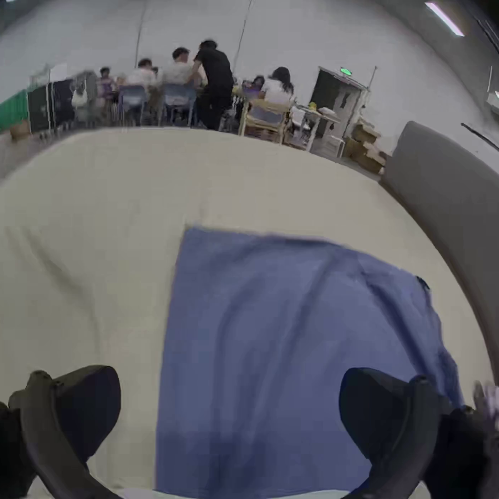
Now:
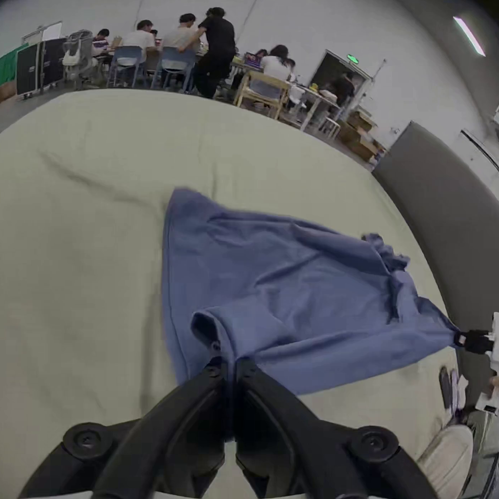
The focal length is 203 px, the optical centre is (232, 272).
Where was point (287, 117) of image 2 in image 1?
[292, 141]
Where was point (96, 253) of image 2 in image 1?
[87, 288]
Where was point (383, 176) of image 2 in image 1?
[390, 183]
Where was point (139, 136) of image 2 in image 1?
[136, 172]
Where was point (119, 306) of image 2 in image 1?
[104, 340]
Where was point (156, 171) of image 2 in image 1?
[149, 205]
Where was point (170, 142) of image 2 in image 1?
[166, 175]
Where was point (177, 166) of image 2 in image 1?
[171, 198]
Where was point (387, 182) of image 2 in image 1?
[396, 190]
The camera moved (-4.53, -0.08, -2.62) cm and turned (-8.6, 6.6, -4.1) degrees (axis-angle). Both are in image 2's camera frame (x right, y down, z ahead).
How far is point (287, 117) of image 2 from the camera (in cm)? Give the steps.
Same point in image 1: (292, 141)
Lens distortion: too large to triangulate
Depth ~ 299.2 cm
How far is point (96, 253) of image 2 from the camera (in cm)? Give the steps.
Same point in image 1: (87, 288)
Lens distortion: too large to triangulate
Depth ~ 24.4 cm
